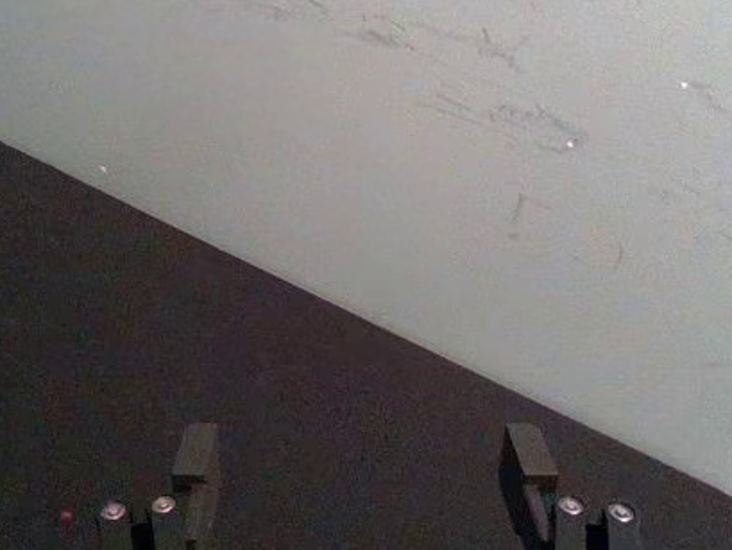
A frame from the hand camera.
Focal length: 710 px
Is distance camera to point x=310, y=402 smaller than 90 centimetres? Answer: Yes
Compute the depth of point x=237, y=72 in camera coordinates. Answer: 41.1 centimetres, roughly.
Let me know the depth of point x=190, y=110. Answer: It's roughly 42.8 centimetres from the lens.
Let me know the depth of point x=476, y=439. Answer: Maybe 39.6 centimetres.
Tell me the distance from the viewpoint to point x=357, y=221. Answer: About 43.4 centimetres from the camera.
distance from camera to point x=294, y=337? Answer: 40.8 centimetres.
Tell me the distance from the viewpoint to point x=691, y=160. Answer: Around 37.4 centimetres.
